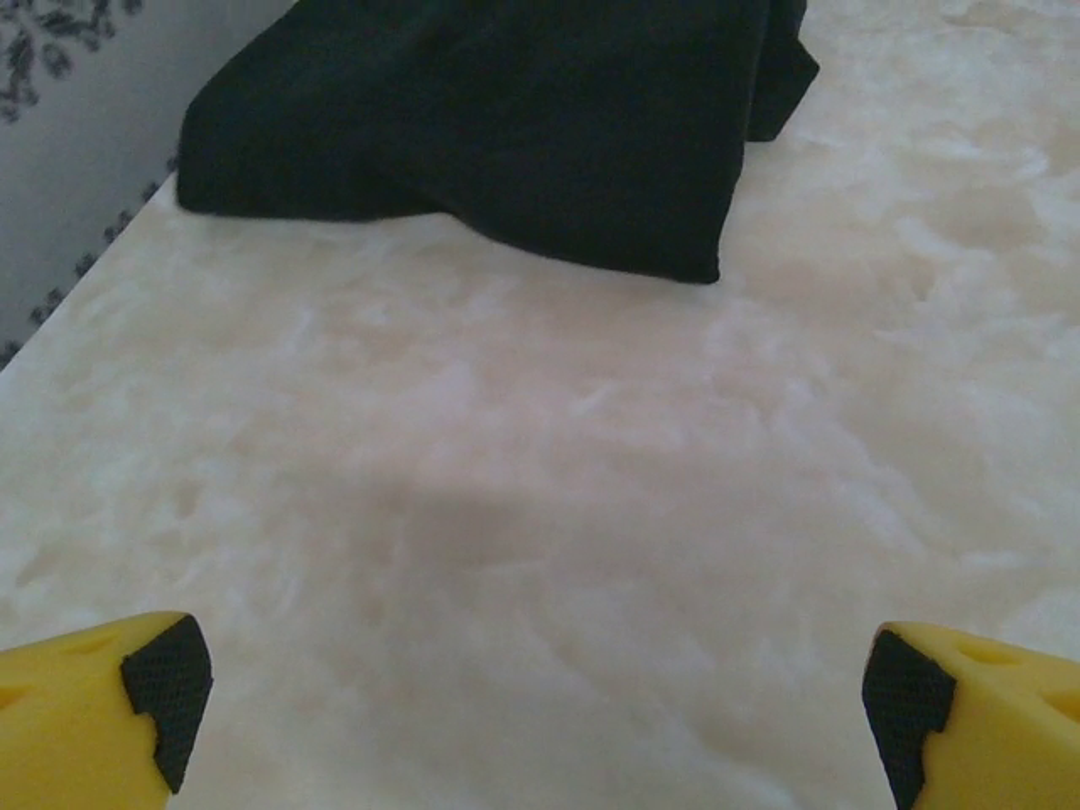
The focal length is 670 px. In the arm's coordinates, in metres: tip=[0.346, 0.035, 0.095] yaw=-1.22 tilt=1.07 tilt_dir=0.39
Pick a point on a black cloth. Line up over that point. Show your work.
Black cloth: at (579, 127)
Where the gripper would land: (561, 746)
Offset right in the picture ≈ 0.014 m
Offset up in the picture ≈ 0.200 m
Picture right, in the arm's axes = (cos(yaw), sin(yaw)) = (cos(-1.22), sin(-1.22)) = (0.344, -0.939)
Picture up, in the arm's axes = (-sin(yaw), cos(yaw)) = (0.939, 0.344)
Move = offset right × picture right + offset up × picture up = 0.014 × (0.344, -0.939) + 0.200 × (0.939, 0.344) = (0.193, 0.056) m
New position = tip + move = (0.346, 0.035) + (0.193, 0.056) = (0.539, 0.091) m
Length of the move = √(0.193² + 0.056²) = 0.201 m
Lined up already (within 0.02 m)? 0.201 ≥ 0.02, so no
